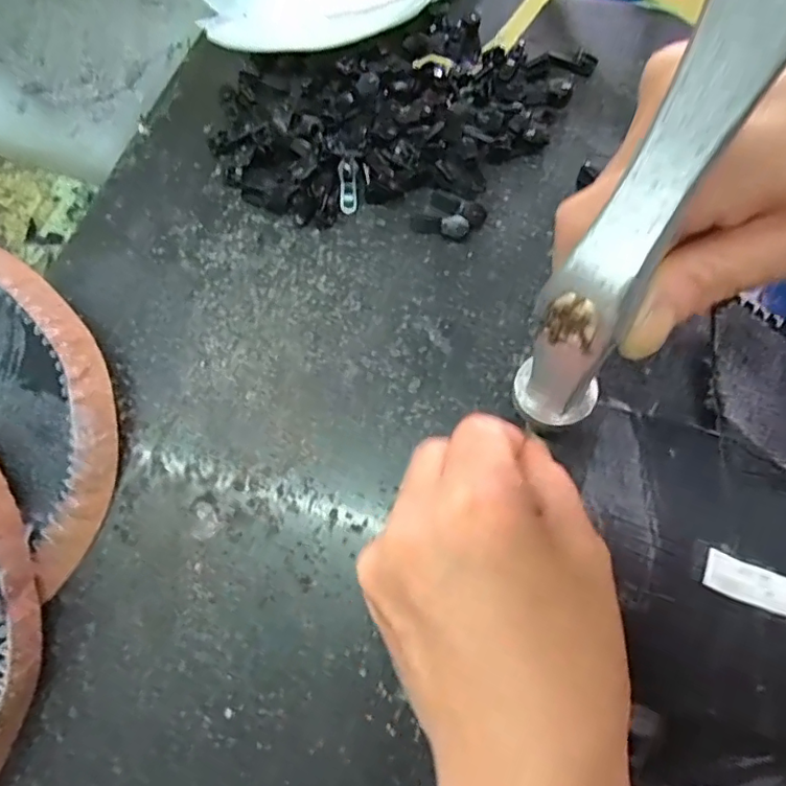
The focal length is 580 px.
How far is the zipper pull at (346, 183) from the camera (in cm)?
28.4
